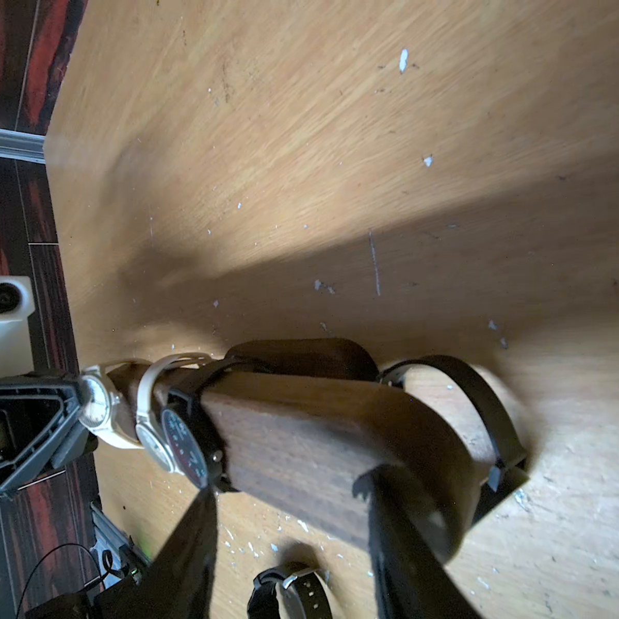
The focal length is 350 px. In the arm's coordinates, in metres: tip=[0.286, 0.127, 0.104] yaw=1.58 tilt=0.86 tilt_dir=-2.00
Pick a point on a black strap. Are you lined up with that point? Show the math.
Black strap: pixel (484, 407)
Spot straight below the gripper: (318, 482)
Offset right in the image ≈ 0.024 m
Offset up in the image ≈ 0.011 m
Image right, in the arm's axes = (cos(yaw), sin(yaw)) = (cos(1.58), sin(1.58)) = (-0.009, 1.000)
Image up, in the arm's axes = (-sin(yaw), cos(yaw)) = (-1.000, -0.009)
Move = offset right × image right + offset up × image up = 0.024 × (-0.009, 1.000) + 0.011 × (-1.000, -0.009) = (-0.011, 0.024) m
New position = tip + move = (0.286, 0.127) + (-0.011, 0.024) = (0.275, 0.151) m
Distance to move = √((-0.011)² + 0.024²) = 0.026 m
Lined up (within 0.02 m)? 0.026 ≥ 0.02, so no
